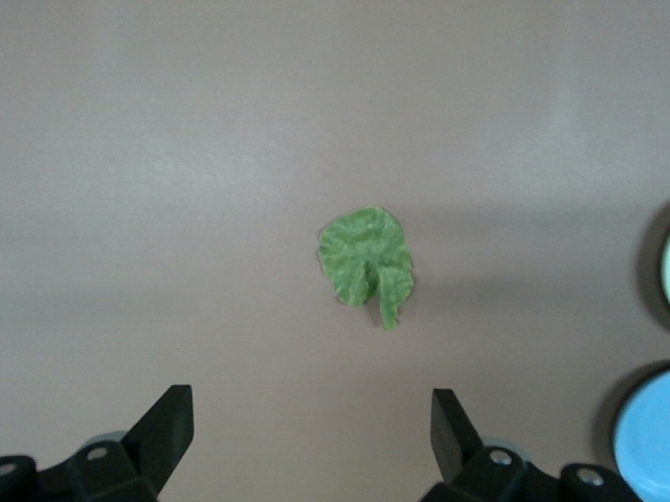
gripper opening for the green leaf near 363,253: 9.6 centimetres
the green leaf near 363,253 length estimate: 14.1 centimetres
